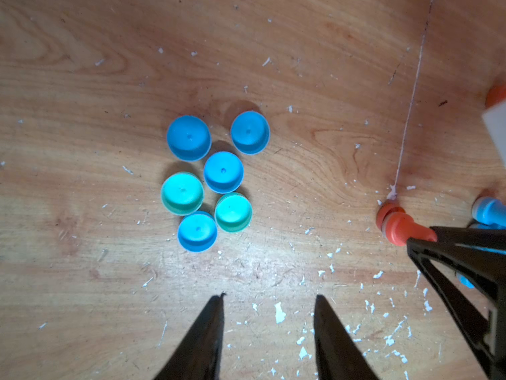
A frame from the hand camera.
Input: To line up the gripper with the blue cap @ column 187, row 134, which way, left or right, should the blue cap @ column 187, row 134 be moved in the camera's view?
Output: right
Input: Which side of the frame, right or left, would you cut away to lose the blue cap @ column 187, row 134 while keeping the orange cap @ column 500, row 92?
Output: left
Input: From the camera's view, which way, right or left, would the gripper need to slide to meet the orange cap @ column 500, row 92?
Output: right
